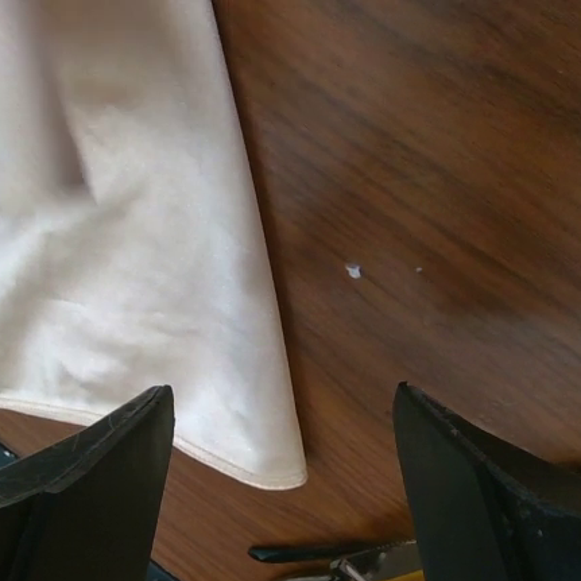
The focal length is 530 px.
Query: Quick one: is the cloth at (x=65, y=293) leftward of the tool tip?
Result: yes
Query: Along the approach axis only, how far from the fingertips to the cloth at (x=65, y=293) in meters? Reply in plain English.
Result: Ignoring sideways offset, the cloth at (x=65, y=293) is ahead of the fingertips along the tool axis by 0.084m.
